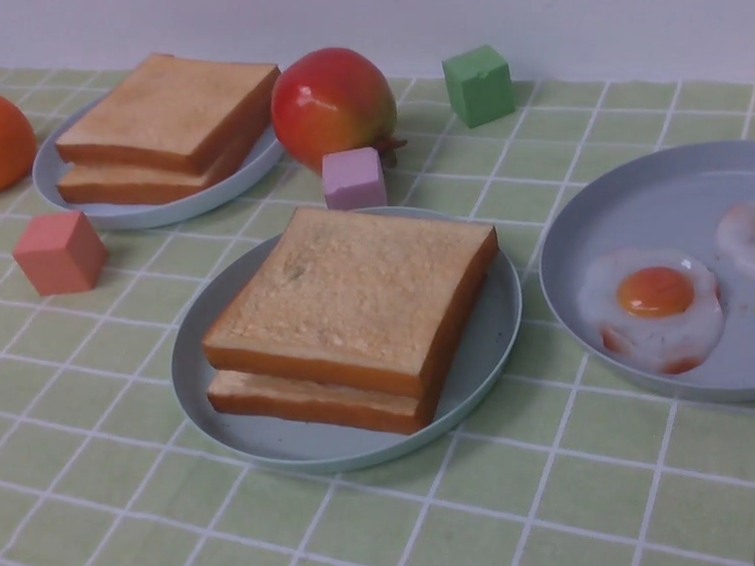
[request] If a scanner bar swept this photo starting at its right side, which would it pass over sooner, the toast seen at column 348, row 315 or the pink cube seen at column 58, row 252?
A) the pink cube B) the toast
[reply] B)
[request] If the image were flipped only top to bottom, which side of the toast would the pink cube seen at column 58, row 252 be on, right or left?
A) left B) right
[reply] A)
